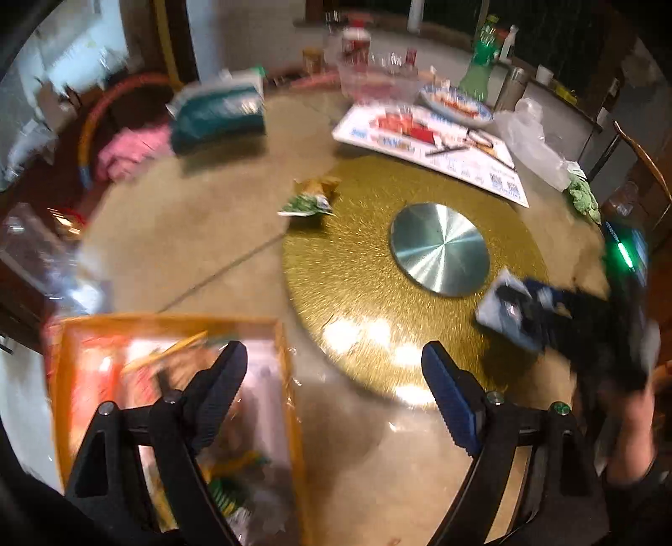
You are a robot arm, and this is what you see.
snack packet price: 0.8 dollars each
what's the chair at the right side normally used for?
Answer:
it's for sitting on.
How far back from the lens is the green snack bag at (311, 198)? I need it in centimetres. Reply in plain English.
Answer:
23.3 cm from the camera.
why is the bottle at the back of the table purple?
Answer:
it isn't purple, the tall bottle back there is green.
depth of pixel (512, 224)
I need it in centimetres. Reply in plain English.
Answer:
Its depth is about 27.9 cm.
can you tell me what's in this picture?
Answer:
a cluttered table with a shiny gold round board, a box of packaged items and some bottles and bags, with black gripper fingers in the foreground.
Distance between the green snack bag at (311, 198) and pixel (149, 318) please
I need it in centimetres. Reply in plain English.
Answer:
Close to 17.3 cm.
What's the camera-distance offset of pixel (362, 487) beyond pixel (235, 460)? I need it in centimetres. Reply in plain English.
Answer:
Roughly 4.0 cm farther from the camera.
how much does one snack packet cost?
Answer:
one snack packet costs 0.8 dollars.
